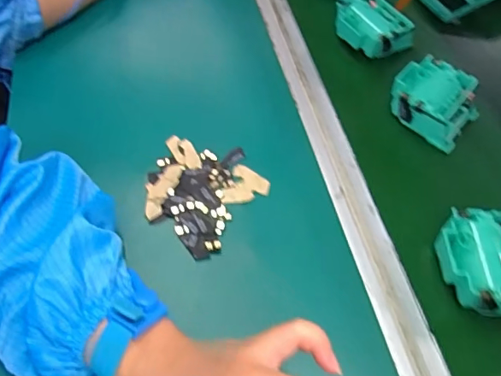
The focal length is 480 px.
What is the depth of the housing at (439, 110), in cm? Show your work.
Endpoints: (400, 71), (472, 121)
Physical size ≈ 9.1 cm
Apparent size = √((472 − 400)² + (121 − 71)²) = 88 px
Depth = focal length × physical size ÷ apparent size = 480 × 9.1 ÷ 88 = 49.6 cm
